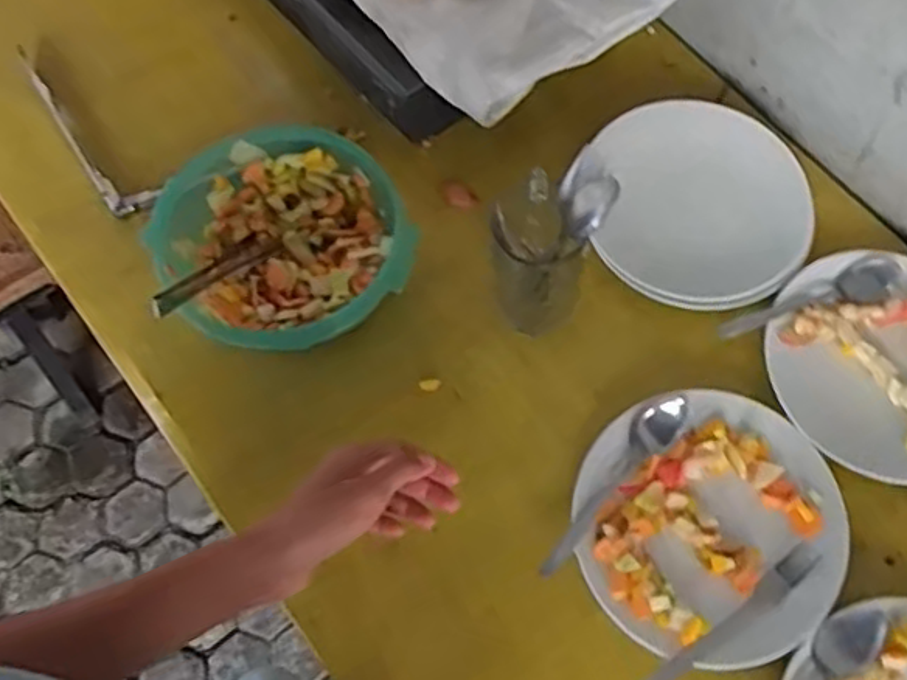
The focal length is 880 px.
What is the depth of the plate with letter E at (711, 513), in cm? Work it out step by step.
Edges: (712, 389), (712, 671)
True size ≈ 21.2 cm
Apparent size = 671 - 389 = 282 px
Depth = focal length · true size / apparent size = 880 · 21.2 / 282 = 66.2 cm
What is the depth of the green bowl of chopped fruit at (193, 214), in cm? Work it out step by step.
Edges: (140, 236), (419, 236)
True size ≈ 22.9 cm
Apparent size = 419 - 140 = 279 px
Depth = focal length · true size / apparent size = 880 · 22.9 / 279 = 72.2 cm
